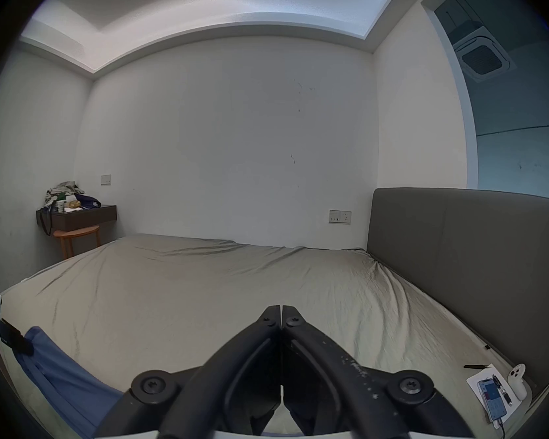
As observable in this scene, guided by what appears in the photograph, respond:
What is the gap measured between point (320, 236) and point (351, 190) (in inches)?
16.71

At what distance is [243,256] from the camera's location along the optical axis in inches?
43.56

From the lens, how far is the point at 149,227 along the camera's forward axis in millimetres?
1379

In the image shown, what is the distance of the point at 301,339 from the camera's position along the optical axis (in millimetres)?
70

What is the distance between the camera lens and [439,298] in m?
0.53

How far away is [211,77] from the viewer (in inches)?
47.43

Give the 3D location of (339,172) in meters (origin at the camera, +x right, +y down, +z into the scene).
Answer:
(0.475, -0.353, 1.297)

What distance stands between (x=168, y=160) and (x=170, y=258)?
32.10 inches

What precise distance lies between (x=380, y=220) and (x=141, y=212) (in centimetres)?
191.0

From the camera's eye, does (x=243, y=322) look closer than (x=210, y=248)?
Yes

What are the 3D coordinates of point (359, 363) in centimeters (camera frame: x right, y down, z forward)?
(21.2, 36.4, 34.3)

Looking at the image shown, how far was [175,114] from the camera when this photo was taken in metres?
1.25

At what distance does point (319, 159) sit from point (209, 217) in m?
0.92

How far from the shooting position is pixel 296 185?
1.32 meters

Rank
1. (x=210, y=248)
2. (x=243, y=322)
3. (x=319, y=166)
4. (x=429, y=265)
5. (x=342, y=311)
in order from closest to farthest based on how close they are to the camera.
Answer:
(x=243, y=322)
(x=342, y=311)
(x=429, y=265)
(x=210, y=248)
(x=319, y=166)

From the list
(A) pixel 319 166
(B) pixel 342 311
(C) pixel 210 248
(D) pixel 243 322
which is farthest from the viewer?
(A) pixel 319 166

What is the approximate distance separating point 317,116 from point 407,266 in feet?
3.89

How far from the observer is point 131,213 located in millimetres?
1365

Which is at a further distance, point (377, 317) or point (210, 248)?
point (210, 248)

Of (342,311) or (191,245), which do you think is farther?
(191,245)

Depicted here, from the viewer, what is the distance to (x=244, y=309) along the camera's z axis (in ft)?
1.93

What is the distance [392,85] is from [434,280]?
1342 millimetres

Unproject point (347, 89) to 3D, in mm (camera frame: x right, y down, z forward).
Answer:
(569, -1069, 1197)
